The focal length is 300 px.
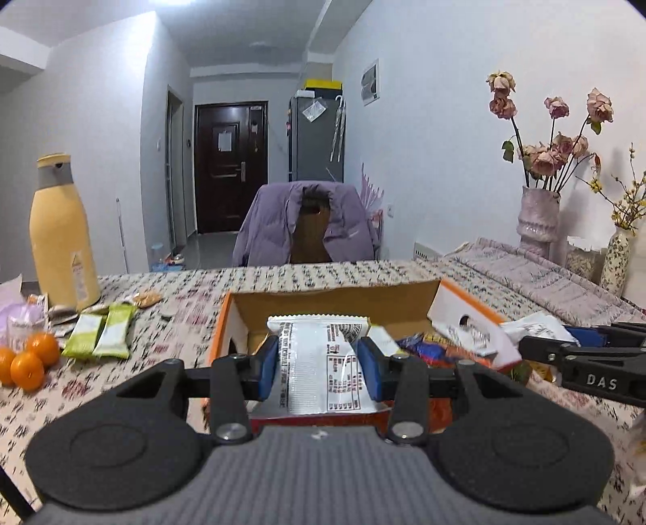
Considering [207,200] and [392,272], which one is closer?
[392,272]

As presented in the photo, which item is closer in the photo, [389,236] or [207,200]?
[389,236]

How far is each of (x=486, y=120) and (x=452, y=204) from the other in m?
0.445

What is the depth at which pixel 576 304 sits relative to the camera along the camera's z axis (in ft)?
1.541

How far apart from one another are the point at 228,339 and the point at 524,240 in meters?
0.825

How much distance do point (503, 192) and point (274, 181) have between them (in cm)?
400.2

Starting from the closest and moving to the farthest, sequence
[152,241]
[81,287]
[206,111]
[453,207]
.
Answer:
[81,287], [453,207], [152,241], [206,111]

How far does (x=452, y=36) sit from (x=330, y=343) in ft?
5.202

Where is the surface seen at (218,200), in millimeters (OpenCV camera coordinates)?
(-1596, -1063, 4427)

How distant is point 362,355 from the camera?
12.9 centimetres

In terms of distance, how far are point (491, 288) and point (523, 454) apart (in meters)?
0.637

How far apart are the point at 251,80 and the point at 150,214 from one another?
277.8cm

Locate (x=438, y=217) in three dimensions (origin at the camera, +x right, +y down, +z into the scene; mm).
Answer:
(602, -267, 1458)

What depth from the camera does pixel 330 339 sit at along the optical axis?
0.143 m

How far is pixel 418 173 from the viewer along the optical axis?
5.251 feet

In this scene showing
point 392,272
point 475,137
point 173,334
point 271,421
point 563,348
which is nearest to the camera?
point 271,421

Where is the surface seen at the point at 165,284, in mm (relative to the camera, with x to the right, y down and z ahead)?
(-340, 33, 600)

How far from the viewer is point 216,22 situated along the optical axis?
227.2 cm

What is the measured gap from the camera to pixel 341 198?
125.7 centimetres

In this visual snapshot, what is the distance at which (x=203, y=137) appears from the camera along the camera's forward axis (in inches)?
160.69

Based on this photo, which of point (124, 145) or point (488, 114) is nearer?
point (488, 114)

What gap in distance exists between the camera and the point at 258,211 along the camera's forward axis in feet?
4.023

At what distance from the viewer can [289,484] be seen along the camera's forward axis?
0.043 m
